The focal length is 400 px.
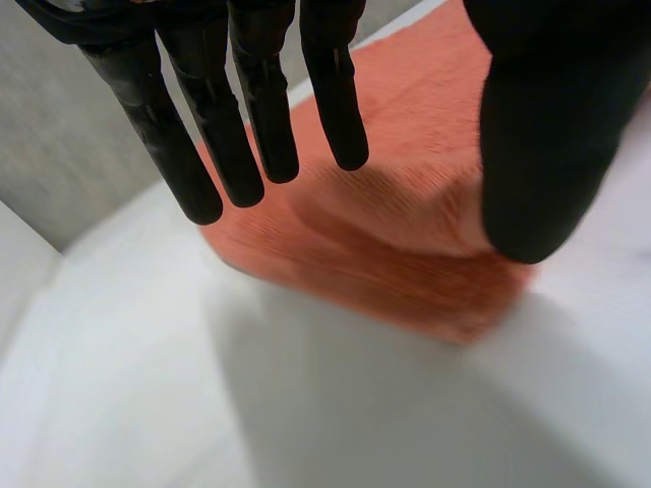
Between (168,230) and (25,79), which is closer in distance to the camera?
(168,230)

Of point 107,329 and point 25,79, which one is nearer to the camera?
point 107,329

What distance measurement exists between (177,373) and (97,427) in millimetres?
46

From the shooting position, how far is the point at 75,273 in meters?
0.423

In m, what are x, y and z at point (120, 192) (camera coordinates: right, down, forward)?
(-0.307, -0.082, 0.592)

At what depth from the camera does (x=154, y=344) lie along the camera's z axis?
0.225 metres

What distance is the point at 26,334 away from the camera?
334 millimetres

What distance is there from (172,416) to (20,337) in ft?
0.837

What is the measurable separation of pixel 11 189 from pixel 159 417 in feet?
1.730

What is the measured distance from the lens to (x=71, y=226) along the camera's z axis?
581mm

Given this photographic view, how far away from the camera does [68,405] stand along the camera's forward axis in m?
0.216

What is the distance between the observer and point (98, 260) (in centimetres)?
41.6

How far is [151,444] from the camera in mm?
168

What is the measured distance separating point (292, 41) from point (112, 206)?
0.375 m

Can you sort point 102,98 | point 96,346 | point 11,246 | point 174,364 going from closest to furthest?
1. point 174,364
2. point 96,346
3. point 11,246
4. point 102,98

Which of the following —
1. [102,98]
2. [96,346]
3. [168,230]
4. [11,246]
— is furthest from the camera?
[102,98]

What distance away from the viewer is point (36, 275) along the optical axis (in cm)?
46.3

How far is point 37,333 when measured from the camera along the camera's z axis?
32.2cm

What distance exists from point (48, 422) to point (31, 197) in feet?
1.500

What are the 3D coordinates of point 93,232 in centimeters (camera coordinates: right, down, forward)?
(-33.2, -2.2, 56.5)

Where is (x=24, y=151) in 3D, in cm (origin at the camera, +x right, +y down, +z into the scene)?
(-40.4, -12.8, 53.0)

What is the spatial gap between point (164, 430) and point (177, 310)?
83 millimetres

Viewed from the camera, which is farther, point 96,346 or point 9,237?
point 9,237
